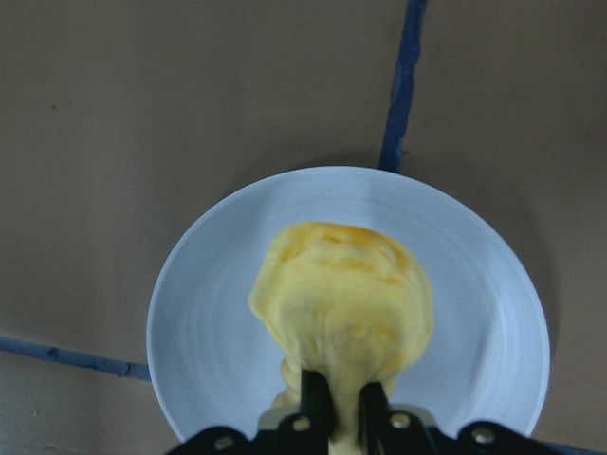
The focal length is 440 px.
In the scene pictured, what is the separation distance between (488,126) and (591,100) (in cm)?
4.6

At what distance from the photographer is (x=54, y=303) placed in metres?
0.270

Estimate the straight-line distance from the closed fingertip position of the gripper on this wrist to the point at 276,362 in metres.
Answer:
0.102

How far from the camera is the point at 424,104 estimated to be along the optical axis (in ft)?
0.697

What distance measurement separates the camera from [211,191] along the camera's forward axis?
239mm

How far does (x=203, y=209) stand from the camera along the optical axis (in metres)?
0.242

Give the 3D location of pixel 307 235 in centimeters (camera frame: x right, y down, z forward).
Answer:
(0.1, 0.3, 17.1)

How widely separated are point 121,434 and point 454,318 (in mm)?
224

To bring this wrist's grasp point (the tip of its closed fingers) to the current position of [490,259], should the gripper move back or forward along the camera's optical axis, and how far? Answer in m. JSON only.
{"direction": "forward", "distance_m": 0.048}

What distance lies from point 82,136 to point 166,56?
6.6 cm

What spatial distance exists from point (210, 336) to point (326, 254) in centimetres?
12.1

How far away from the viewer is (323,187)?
21.4cm

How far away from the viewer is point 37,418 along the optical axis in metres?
0.294

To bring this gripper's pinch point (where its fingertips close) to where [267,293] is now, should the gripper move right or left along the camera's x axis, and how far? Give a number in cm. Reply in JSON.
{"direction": "left", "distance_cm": 2.6}

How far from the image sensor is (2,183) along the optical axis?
25.5 centimetres

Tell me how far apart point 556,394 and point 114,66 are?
0.964 ft

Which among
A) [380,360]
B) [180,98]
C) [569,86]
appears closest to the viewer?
[380,360]

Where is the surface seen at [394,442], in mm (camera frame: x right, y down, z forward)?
(21, 51, 105)

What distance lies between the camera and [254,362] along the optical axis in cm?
25.7

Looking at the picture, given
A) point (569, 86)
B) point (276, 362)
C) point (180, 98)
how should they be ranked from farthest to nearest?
point (276, 362) → point (180, 98) → point (569, 86)

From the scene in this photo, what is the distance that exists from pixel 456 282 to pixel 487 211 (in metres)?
0.039

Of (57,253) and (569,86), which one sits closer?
(569,86)

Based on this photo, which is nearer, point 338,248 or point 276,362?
point 338,248

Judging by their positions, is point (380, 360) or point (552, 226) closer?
point (380, 360)

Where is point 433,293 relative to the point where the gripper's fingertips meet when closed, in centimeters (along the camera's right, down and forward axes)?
(5.6, -2.3, 7.1)

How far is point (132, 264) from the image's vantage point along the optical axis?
0.256m

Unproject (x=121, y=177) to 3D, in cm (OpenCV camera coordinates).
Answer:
(-10.1, -2.8, 24.4)
